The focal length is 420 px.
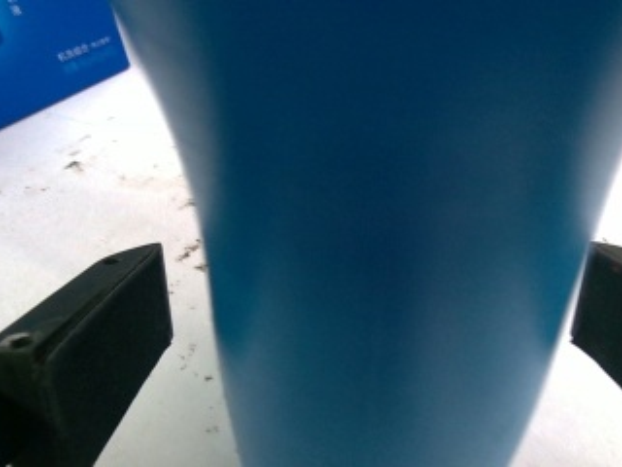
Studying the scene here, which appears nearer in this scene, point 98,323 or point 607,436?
point 98,323

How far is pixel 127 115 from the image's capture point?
0.304 meters

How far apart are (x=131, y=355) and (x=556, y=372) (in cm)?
13.6

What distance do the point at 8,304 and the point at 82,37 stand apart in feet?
0.767

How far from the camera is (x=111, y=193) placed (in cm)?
23.5

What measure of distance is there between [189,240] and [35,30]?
215mm

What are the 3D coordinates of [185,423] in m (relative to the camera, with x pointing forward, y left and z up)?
(0.139, 0.041, -0.062)

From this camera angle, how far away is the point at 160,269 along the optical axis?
9.2 centimetres

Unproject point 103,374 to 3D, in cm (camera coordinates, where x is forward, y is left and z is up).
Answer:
(7.1, 3.4, -2.3)

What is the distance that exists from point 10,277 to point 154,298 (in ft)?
0.476

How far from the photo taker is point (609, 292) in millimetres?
81

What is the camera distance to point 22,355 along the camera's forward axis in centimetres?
5.6

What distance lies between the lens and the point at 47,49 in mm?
307

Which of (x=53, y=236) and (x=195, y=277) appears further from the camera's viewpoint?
(x=53, y=236)

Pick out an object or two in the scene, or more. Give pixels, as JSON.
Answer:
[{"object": "bottle", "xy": [387, 234]}]

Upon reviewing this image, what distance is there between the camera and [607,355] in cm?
8.2

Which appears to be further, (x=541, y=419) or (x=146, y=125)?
(x=146, y=125)

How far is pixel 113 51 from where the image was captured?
0.351 m
